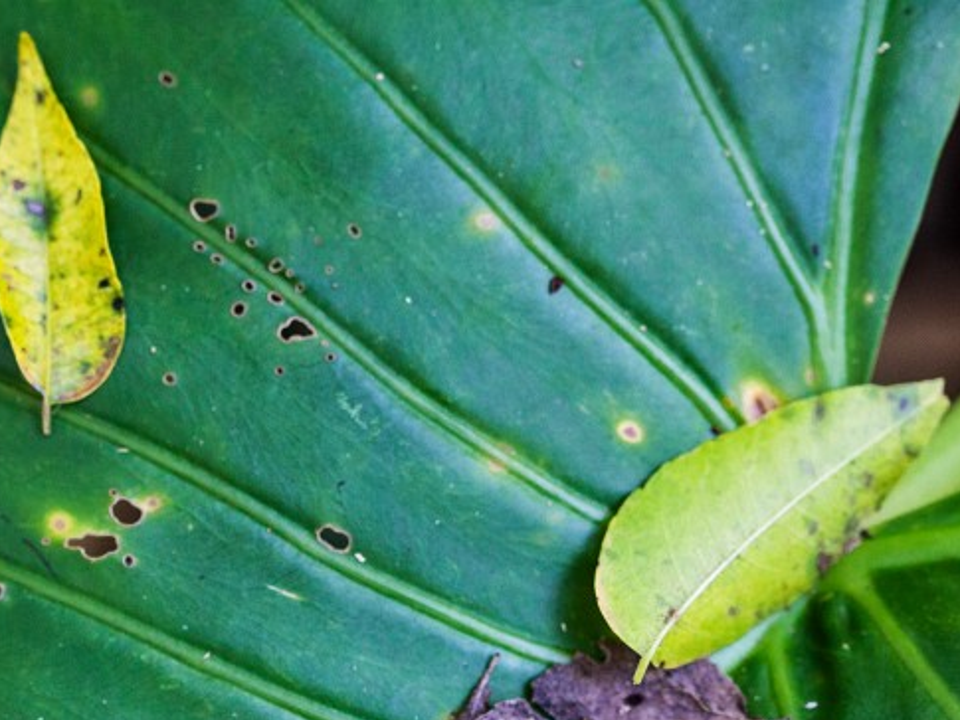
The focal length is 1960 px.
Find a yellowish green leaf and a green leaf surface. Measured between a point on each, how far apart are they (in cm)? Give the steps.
Yellowish green leaf: at (50, 246), depth ≈ 38.2 cm
Green leaf surface: at (755, 517), depth ≈ 39.2 cm
Gap across the image ≈ 14.8 cm
Depth gap = 39.2 - 38.2 = 1.0 cm
Distance = √(gap across the image² + depth gap²) = √(14.8² + 1.0²) = 14.8 cm
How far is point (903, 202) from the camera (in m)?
0.405
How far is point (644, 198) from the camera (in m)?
0.398
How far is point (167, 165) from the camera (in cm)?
38.6
